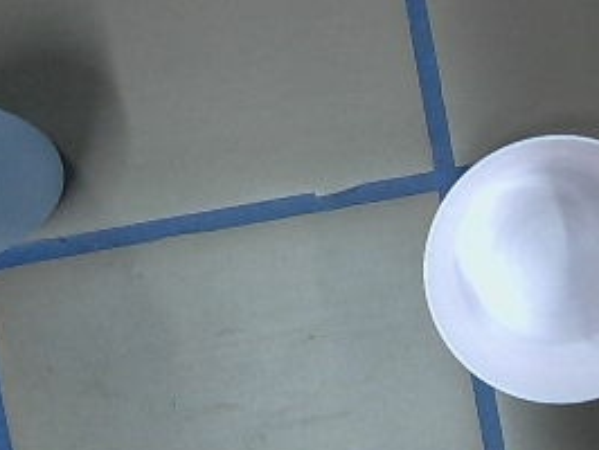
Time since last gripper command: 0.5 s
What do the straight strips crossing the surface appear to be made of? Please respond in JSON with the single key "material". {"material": "adhesive tape"}
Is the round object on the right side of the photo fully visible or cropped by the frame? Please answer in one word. Cropped
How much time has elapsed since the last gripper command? The time elapsed since the last gripper command is 0.5 s.
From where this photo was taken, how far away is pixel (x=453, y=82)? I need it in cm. Close to 49.2 cm.
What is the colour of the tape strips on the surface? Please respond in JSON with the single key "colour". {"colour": "blue"}
